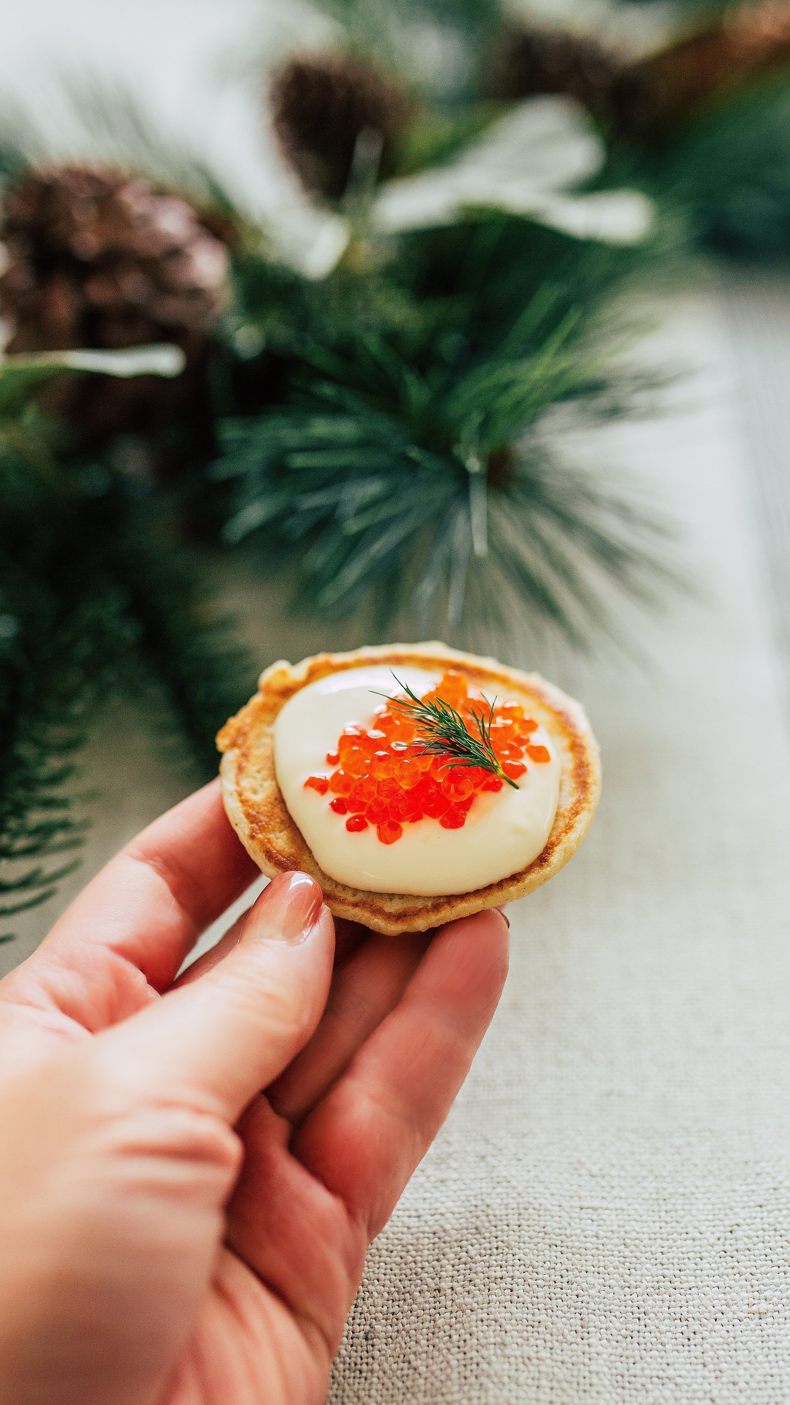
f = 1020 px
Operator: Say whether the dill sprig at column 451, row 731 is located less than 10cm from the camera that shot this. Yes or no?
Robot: no
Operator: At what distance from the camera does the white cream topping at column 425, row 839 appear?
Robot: Roughly 17.1cm.
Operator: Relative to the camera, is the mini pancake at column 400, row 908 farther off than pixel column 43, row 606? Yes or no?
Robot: no
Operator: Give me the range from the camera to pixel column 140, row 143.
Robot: Estimated at 25.5cm.
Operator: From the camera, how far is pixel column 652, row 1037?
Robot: Pixel column 652, row 1037 sits about 20.2cm away.
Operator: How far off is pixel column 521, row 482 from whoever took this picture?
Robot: About 22.3cm.
